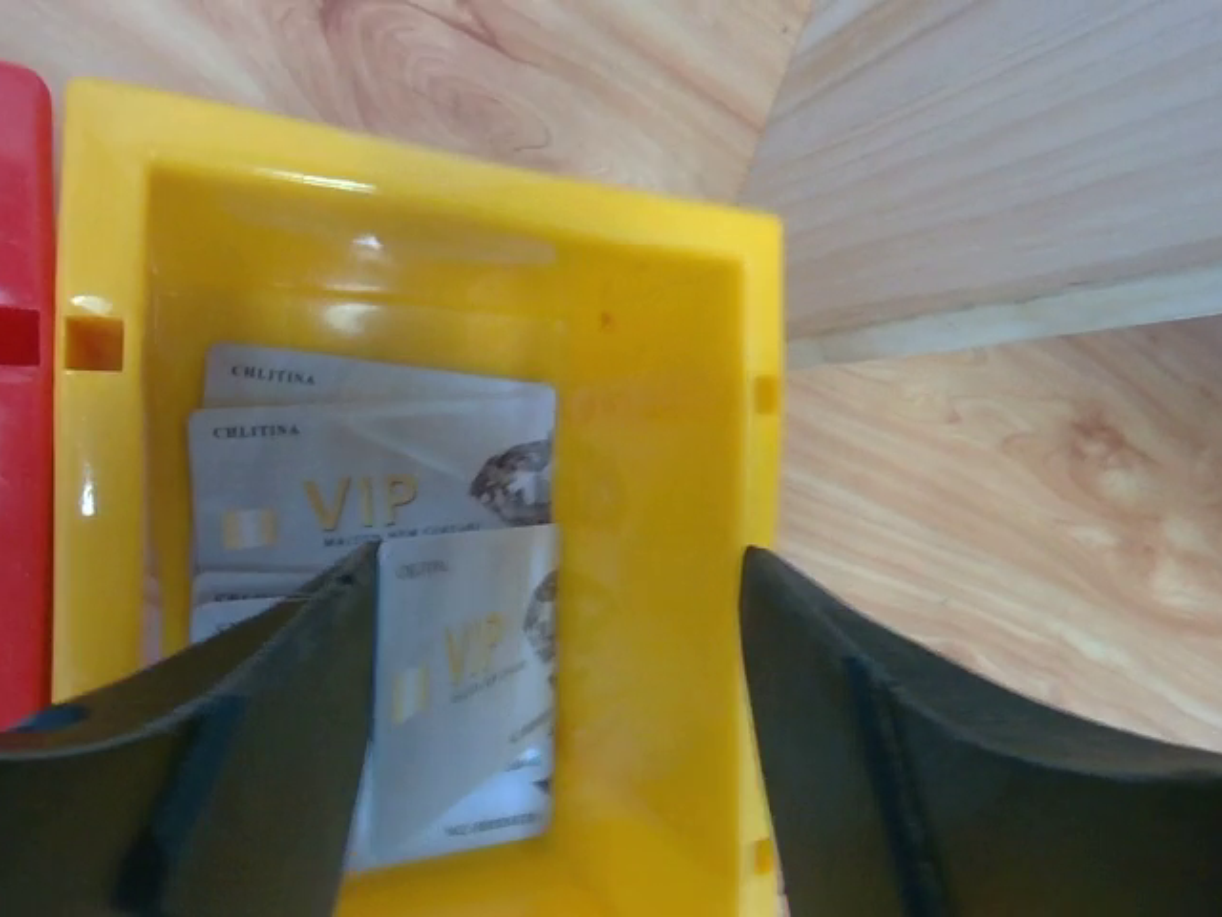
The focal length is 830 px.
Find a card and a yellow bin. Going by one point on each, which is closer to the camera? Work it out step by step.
Card: pixel (321, 478), depth: about 19.0 cm
Yellow bin: pixel (266, 230), depth: about 14.3 cm
Compare the depths: 14.3 < 19.0
Closer to the camera: yellow bin
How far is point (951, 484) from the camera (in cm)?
29.3
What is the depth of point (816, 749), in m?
0.104
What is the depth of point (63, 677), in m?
0.107
